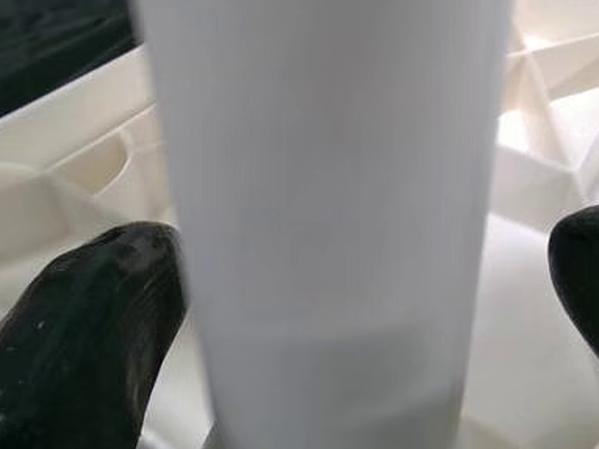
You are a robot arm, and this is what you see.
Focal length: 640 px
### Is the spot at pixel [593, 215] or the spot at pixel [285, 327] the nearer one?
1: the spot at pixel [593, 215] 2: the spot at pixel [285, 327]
2: the spot at pixel [285, 327]

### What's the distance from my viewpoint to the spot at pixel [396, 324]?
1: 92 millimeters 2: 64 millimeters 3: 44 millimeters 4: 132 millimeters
2: 64 millimeters

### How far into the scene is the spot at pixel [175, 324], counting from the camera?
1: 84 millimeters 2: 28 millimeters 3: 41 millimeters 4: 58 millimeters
1: 84 millimeters

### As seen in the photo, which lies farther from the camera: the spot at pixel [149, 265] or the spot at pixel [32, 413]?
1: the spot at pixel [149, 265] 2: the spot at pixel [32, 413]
1: the spot at pixel [149, 265]

